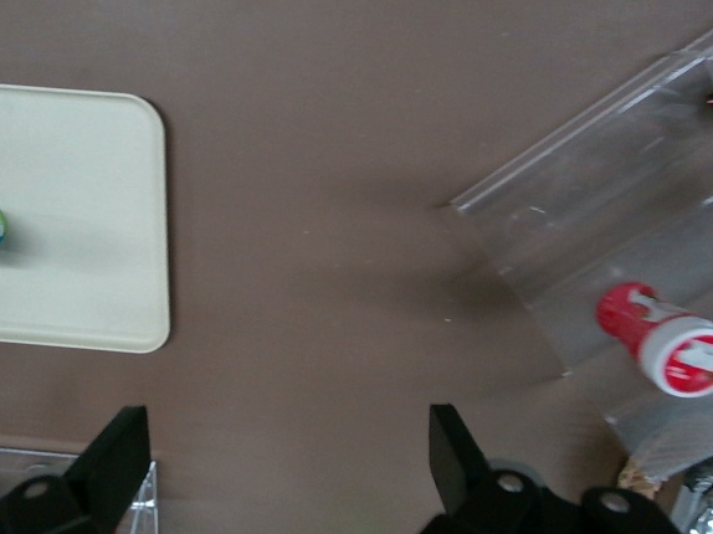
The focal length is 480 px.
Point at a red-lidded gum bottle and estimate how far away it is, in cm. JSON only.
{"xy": [661, 340], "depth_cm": 31.7}
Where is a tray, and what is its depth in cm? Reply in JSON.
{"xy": [81, 169], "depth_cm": 45.9}
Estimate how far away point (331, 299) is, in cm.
49.8
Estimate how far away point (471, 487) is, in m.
0.099
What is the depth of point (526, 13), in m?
0.407
